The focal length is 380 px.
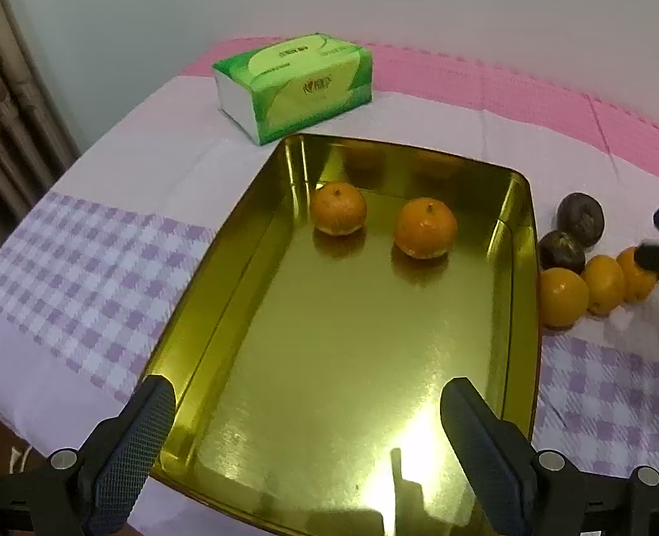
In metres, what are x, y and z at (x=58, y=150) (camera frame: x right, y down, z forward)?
(-0.781, -0.348, 0.879)

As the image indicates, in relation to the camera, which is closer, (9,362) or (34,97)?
(9,362)

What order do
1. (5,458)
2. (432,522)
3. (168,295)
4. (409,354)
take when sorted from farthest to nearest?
1. (5,458)
2. (168,295)
3. (409,354)
4. (432,522)

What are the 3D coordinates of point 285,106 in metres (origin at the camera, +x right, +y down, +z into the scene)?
(-0.038, -0.145, 0.322)

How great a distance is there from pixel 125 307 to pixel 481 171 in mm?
261

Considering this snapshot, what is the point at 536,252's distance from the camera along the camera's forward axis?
0.627 ft

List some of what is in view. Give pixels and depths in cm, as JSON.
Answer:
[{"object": "gold metal tray", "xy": [342, 352], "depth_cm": 21.5}, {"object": "green tissue box", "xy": [296, 87], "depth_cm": 31.4}, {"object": "lilac checked cloth", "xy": [87, 290], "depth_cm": 25.0}]

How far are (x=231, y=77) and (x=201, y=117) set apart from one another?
85 millimetres

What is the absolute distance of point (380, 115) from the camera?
1.180 feet

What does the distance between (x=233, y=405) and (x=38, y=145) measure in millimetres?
1095

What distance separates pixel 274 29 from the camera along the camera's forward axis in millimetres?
514

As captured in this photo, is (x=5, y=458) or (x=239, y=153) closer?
(x=239, y=153)

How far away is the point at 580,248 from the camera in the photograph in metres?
0.227

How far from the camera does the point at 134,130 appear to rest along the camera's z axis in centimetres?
38.4

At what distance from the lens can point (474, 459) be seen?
8.5 centimetres

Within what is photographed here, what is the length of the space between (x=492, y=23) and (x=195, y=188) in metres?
0.425

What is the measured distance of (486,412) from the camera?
9.0 cm

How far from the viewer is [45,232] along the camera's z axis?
0.294 meters
